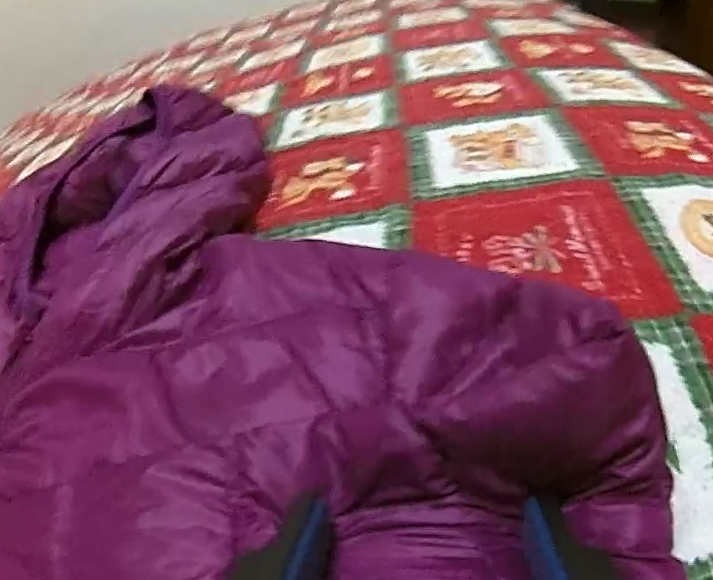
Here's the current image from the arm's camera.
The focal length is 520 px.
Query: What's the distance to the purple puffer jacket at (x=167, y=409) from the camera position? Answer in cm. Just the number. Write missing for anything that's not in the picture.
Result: 14.7
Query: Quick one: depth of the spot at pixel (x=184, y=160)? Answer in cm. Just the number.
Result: 27.0
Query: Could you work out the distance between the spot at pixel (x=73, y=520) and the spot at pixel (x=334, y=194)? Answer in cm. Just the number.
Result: 19.1
